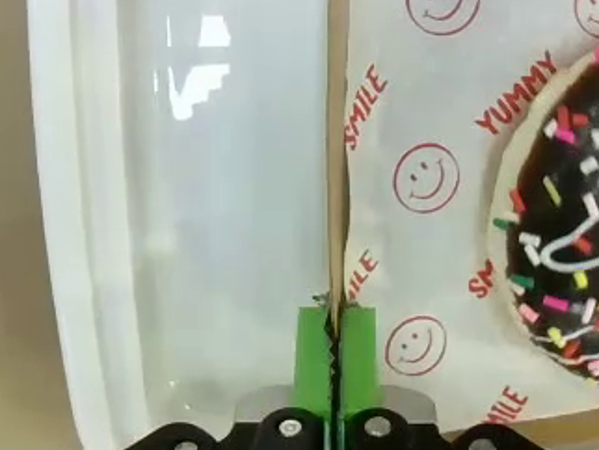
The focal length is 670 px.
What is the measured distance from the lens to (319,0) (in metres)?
0.149

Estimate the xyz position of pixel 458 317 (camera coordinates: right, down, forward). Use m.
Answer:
(0.042, 0.025, 0.175)

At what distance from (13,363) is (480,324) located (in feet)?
0.436

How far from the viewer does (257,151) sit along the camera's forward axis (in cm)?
15.8

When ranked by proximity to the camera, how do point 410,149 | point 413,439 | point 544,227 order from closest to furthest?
point 413,439, point 544,227, point 410,149

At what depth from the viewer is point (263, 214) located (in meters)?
0.163

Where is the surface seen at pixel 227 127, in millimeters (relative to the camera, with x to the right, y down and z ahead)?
(-17, -23, 156)

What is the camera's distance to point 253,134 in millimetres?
157

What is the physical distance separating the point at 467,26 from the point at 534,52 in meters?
0.018

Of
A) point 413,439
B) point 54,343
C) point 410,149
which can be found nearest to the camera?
point 413,439

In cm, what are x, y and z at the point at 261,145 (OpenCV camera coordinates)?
(-0.9, -1.9, 15.8)

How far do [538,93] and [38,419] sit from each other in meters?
0.169

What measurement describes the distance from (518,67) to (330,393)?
8.9 cm

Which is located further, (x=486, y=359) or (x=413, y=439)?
(x=486, y=359)

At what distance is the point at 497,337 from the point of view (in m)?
0.178

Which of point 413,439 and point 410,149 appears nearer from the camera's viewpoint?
point 413,439

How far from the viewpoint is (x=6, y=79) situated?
15.8cm

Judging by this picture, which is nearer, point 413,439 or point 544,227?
point 413,439

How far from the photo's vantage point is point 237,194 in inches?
6.33

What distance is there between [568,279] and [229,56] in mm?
91

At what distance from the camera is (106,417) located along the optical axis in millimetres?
161

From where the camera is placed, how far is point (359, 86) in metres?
0.155

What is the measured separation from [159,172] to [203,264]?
2.6 cm
